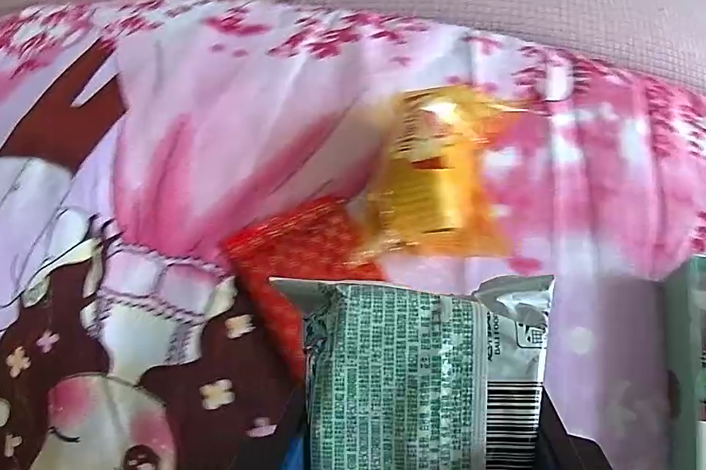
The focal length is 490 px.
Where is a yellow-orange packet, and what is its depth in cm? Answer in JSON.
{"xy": [434, 170], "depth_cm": 19.3}
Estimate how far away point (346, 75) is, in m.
0.27
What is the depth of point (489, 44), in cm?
30.3
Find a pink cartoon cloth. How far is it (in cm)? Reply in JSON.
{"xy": [18, 282], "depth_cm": 18.1}
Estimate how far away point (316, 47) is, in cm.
27.8
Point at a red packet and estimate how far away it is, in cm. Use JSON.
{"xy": [305, 250], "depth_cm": 21.1}
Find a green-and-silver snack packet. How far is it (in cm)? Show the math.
Position in the image: (421, 409)
Edge pixels: (307, 417), (539, 415)
Size in the image = √((539 - 307)² + (417 - 415)²) = 232 px
Actual size ≈ 4.7 cm
Distance from the camera = focal length × actual size / size in the image = 490 × 4.7 / 232 = 9.9 cm
